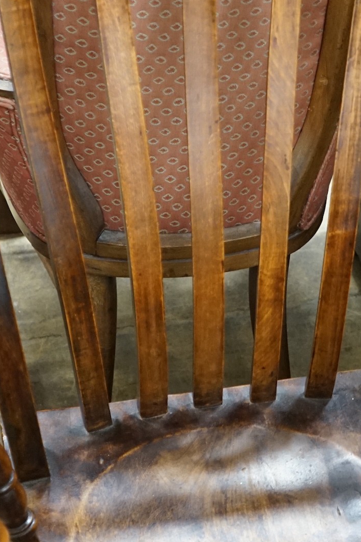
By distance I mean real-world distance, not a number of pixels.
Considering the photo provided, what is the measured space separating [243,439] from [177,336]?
749 millimetres

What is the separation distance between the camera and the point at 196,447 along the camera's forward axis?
0.92m

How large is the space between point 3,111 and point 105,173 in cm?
16

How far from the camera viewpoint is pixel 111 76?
2.52 feet

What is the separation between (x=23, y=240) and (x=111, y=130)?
899 millimetres

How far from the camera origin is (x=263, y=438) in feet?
3.03

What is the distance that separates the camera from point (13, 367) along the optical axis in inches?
32.3

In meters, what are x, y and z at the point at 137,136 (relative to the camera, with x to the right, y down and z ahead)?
(-0.04, -0.11, 0.79)

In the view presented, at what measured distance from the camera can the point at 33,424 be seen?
850 millimetres

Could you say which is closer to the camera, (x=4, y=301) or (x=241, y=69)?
(x=4, y=301)

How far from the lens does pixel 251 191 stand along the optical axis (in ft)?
3.73

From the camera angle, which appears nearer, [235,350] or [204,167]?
[204,167]

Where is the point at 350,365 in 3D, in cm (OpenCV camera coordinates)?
(29, 16, 160)

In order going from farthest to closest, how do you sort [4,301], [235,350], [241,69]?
[235,350]
[241,69]
[4,301]

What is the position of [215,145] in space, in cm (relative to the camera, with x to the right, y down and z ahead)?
(3, -11, 81)

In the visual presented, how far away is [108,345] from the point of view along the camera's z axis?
51.7 inches

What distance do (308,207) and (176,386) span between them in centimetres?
51

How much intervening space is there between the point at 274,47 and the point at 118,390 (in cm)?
90

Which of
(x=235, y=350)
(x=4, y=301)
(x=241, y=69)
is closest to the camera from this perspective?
(x=4, y=301)

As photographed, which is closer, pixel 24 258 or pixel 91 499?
pixel 91 499

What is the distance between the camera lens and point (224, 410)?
95cm

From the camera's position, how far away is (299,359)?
5.26ft

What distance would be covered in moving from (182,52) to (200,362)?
32 cm
